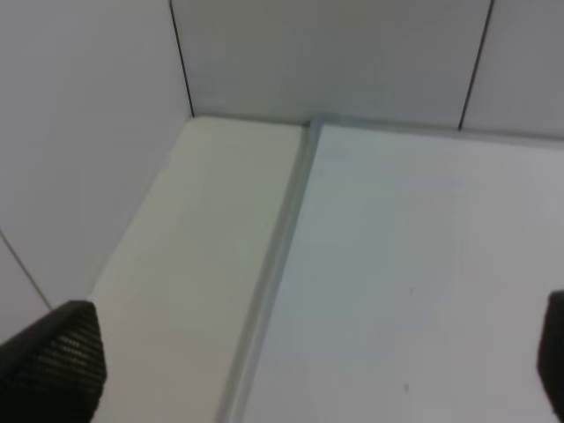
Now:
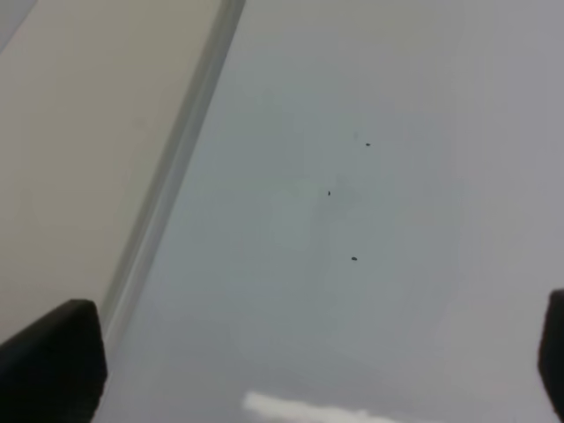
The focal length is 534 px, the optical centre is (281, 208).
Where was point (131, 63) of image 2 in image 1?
[217, 243]
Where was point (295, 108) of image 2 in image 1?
[345, 275]
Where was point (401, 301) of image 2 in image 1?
out of view
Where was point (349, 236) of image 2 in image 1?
[395, 387]
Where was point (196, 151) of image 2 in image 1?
[269, 315]
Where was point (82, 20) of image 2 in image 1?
[178, 209]
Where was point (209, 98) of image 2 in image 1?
[277, 269]
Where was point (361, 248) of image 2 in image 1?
[405, 397]
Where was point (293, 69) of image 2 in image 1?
[341, 241]
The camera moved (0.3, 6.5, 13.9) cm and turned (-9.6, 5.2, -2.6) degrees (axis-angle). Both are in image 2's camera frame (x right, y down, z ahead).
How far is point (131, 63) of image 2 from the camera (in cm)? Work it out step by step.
Match in image 1: (217, 243)
Lens distortion: small
With the camera's turn undone = (217, 243) rotated by (9.6, -5.2, 2.6) degrees = (167, 149)
Parallax in y = 149 - 63 = 86 px
Pixels from centre = 149 - 208 = -59 px
Depth = (focal length · move down - pixels from centre · move ahead) / parallax = (534 · 6.5 - (-59) · 13.9) / 86 = (3471 - (-820.1)) / 86 = 4291.1 / 86 = 49.9 cm
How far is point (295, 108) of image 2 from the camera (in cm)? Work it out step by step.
Match in image 1: (345, 275)
Lens distortion: small
With the camera's turn undone = (345, 275) rotated by (9.6, -5.2, 2.6) degrees = (295, 187)
Parallax in y = 187 - 108 = 79 px
Pixels from centre = 187 - 208 = -21 px
Depth = (focal length · move down - pixels from centre · move ahead) / parallax = (534 · 6.5 - (-21) · 13.9) / 79 = (3471 - (-291.9)) / 79 = 3762.9 / 79 = 47.6 cm
